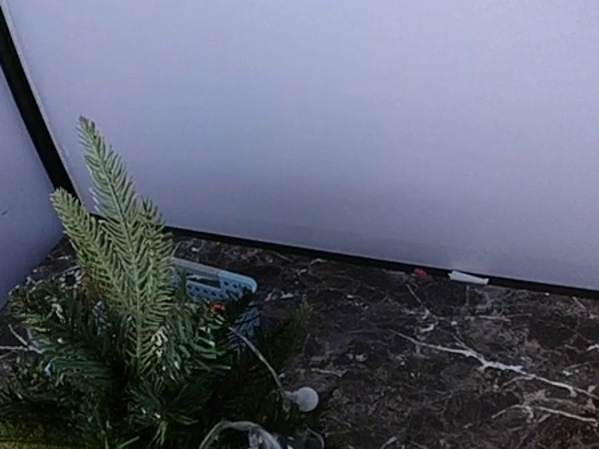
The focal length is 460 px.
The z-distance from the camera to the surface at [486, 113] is 53 cm.
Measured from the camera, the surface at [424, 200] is 65 cm away.
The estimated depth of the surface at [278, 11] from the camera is 54 cm.
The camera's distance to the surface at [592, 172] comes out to 53 cm.
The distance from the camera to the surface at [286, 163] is 69 cm.
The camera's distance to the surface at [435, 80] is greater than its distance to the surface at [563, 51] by 8 cm.
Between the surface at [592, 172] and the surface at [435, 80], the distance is 25 cm.
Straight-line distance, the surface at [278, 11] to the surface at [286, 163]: 24 cm.
